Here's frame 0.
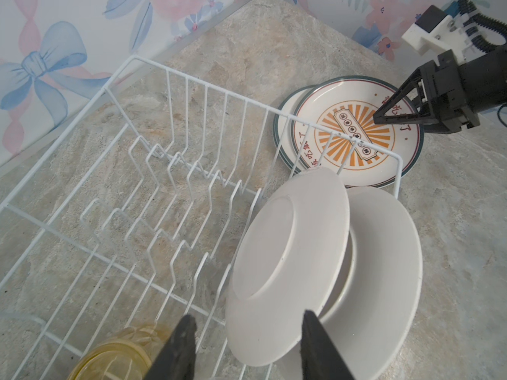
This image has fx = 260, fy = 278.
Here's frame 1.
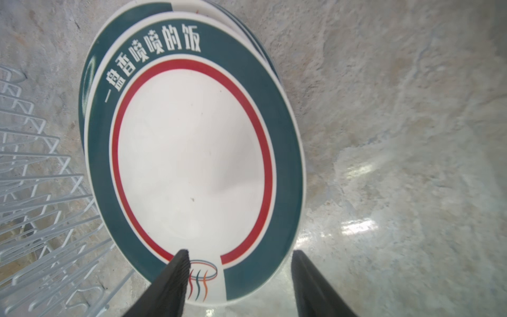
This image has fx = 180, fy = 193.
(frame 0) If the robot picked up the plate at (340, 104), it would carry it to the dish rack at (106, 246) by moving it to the left in the frame.
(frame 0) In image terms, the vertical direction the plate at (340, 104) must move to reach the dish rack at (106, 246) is down.
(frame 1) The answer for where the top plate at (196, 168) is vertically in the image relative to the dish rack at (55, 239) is up.
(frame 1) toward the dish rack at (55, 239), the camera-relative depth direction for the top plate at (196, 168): farther
